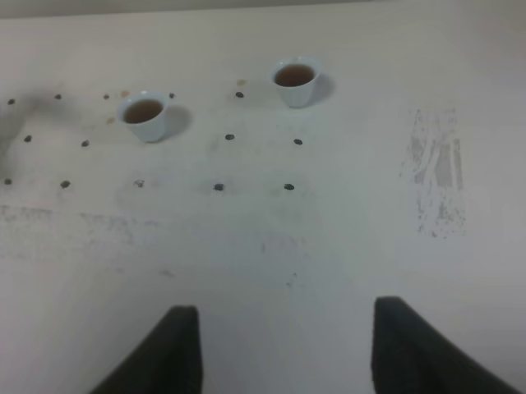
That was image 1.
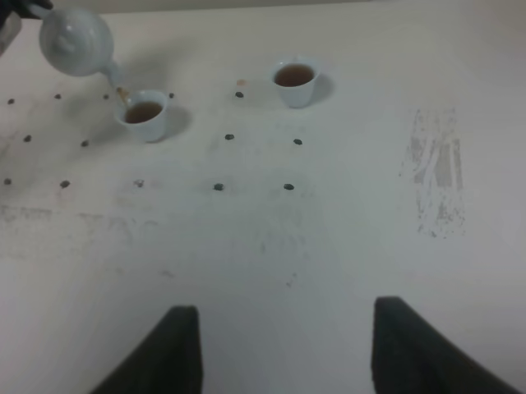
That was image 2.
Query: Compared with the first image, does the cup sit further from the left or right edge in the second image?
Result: left
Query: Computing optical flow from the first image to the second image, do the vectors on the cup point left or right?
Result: right
